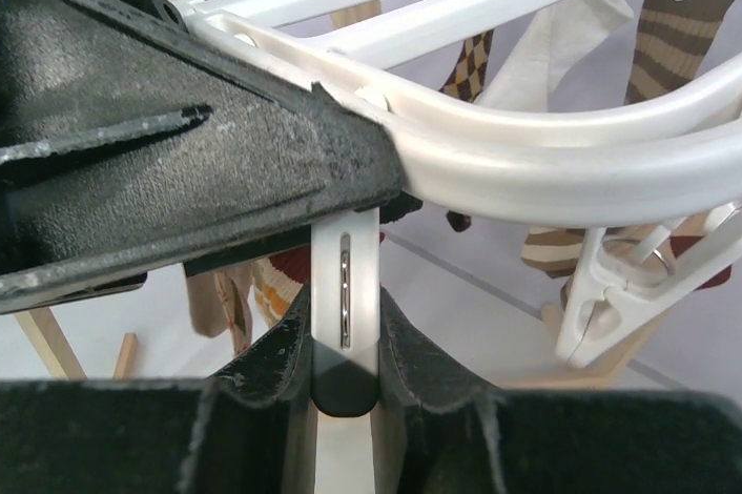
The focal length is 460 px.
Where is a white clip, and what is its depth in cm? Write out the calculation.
Position in the image: (346, 231)
Endpoints: (310, 312), (379, 312)
Span in pixels = 379 - 310 = 69 px
Physical span: about 1.5 cm
Depth = focal length * physical span / span in pixels = 460 * 1.5 / 69 = 10.0 cm
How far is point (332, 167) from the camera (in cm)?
8.2
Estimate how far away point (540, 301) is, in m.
0.691
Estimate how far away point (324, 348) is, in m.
0.099
